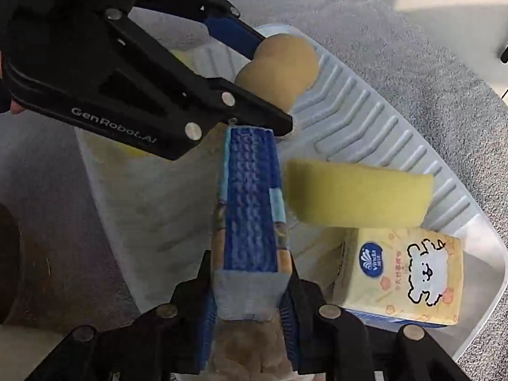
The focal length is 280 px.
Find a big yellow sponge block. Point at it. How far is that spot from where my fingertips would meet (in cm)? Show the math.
Where the fingertips would meet: at (248, 265), depth ≈ 12.9 cm
Big yellow sponge block: at (340, 195), depth ≈ 11.1 cm
Forward = object depth − fingertip depth = 11.1 − 12.9 = -1.8 cm
Right of the fingertips ≈ 3.8 cm
Down from the fingertips ≈ -3.3 cm
Total distance = √(forward² + right² + down²) = √((-1.8)² + 3.8² + (-3.3)²) = 5.3 cm
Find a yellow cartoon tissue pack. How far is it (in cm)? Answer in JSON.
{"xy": [399, 276], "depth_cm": 12.2}
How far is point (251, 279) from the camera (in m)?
0.086
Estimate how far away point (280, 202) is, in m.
0.101
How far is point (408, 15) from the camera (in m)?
0.362
